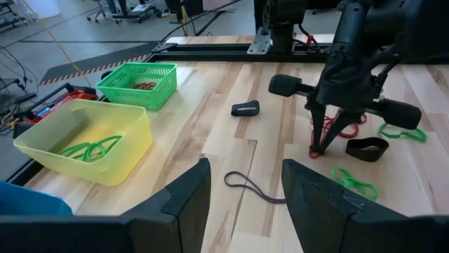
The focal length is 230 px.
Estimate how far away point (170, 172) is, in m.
0.354
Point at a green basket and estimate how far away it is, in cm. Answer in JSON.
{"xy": [135, 73], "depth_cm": 56.1}
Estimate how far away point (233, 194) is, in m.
0.311
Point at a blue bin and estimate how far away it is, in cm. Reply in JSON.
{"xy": [24, 201], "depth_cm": 30.2}
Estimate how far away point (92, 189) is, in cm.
34.7
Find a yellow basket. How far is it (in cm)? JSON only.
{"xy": [85, 121], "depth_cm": 45.4}
